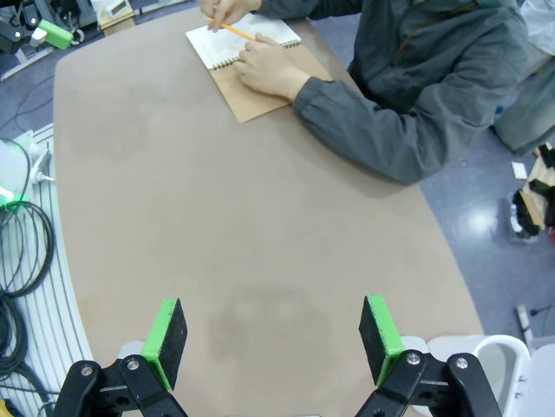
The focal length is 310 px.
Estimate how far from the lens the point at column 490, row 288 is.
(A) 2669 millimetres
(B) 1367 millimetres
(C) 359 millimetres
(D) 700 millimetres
B
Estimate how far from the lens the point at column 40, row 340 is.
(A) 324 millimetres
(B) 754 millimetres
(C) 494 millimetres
C
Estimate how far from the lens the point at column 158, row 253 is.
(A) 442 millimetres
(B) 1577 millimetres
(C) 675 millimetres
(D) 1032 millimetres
A
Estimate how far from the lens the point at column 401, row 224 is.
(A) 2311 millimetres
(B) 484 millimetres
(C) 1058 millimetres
B
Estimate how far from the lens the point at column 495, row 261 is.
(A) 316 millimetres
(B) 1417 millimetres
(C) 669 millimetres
B
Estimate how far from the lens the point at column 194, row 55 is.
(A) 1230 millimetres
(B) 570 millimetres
B
